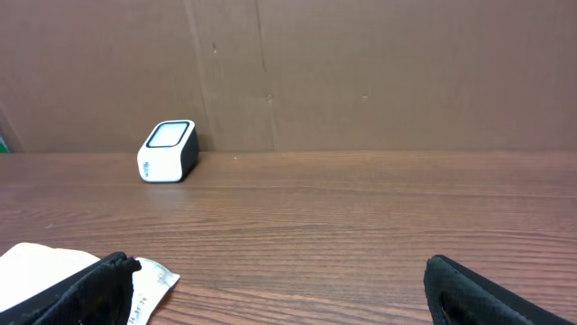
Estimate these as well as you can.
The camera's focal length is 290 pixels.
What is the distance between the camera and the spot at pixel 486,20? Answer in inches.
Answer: roughly 19.0 inches
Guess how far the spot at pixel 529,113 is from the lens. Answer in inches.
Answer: roughly 20.9 inches
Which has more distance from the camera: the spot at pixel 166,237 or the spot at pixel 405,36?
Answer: the spot at pixel 405,36
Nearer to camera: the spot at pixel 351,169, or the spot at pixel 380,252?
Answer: the spot at pixel 380,252
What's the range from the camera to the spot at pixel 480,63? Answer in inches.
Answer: roughly 20.1 inches
